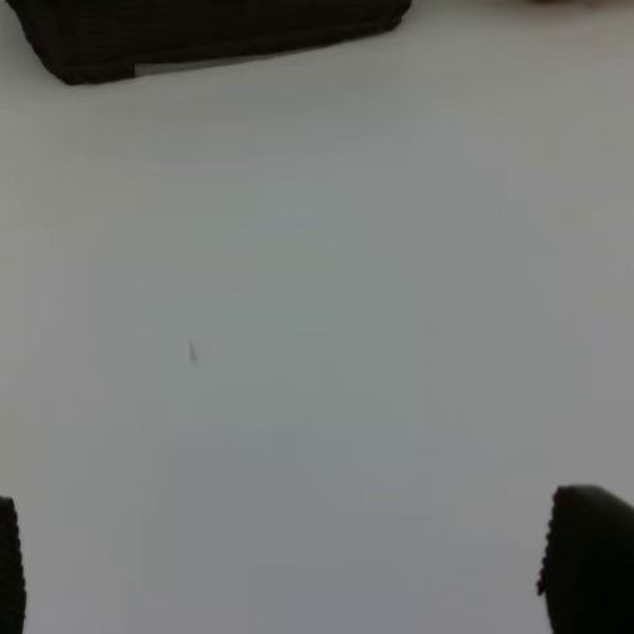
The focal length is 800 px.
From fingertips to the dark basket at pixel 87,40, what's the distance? About 398 mm.
